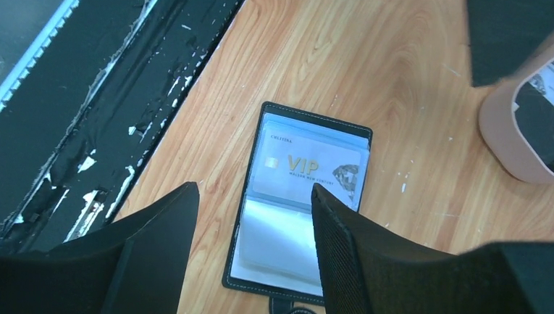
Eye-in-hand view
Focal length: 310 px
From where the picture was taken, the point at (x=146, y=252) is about 86 millimetres away.
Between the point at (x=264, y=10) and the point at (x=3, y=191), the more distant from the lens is the point at (x=264, y=10).
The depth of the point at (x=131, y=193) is 250 millimetres.
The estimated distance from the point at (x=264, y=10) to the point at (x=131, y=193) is 204 millimetres.
